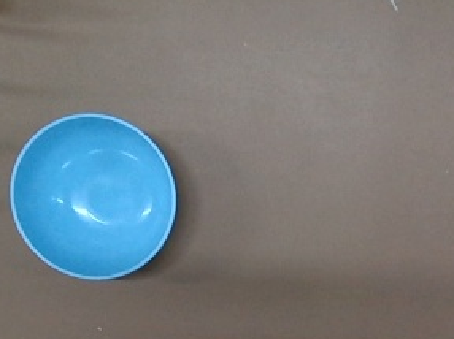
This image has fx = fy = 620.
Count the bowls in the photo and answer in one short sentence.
There is one bowl.
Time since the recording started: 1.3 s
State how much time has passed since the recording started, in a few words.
1.3 s
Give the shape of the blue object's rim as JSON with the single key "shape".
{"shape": "round"}
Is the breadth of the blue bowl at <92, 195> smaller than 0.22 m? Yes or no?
yes
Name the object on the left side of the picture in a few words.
a blue bowl
